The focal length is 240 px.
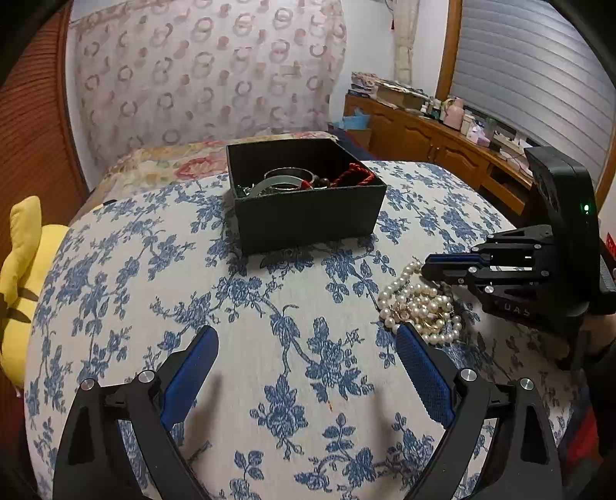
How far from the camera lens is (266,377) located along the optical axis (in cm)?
12.9

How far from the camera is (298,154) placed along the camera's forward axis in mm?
264

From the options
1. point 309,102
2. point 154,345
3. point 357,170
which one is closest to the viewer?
point 154,345

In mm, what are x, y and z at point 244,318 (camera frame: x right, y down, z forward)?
(-44, 39, 156)

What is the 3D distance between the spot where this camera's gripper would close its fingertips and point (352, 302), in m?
0.054

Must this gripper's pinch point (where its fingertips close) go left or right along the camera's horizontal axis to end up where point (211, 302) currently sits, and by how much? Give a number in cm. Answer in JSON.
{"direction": "left", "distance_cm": 7.0}

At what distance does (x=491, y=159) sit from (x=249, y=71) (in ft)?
5.983

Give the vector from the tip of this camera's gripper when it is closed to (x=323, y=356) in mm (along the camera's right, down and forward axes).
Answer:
(10, 25, 12)

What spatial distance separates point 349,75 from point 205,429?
8.193 feet

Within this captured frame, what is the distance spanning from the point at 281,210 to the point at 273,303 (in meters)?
0.068

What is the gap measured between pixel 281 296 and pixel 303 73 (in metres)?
2.133

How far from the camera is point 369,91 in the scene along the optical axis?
1614 mm

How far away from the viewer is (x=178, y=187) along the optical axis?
26.9cm

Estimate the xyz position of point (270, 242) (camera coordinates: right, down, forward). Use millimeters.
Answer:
(-30, -16, 193)

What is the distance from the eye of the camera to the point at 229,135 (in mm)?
1746

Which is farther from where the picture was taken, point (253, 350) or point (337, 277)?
point (337, 277)

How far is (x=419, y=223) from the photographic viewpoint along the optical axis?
25.4 cm

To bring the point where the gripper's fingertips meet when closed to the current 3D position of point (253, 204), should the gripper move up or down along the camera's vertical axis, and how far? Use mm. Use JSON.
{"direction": "up", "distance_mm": 75}

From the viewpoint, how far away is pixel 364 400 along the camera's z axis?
0.122 metres

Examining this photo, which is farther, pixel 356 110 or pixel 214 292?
pixel 356 110

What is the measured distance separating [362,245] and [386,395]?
135 mm

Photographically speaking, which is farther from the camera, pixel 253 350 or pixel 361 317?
pixel 361 317

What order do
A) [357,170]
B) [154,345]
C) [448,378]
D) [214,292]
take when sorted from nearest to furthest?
[448,378] → [154,345] → [214,292] → [357,170]

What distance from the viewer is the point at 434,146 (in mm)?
1225

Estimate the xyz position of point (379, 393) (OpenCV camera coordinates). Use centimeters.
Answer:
(4.4, 8.1, 12.6)

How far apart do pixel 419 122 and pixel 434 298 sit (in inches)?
62.63

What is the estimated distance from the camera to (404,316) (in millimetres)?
159
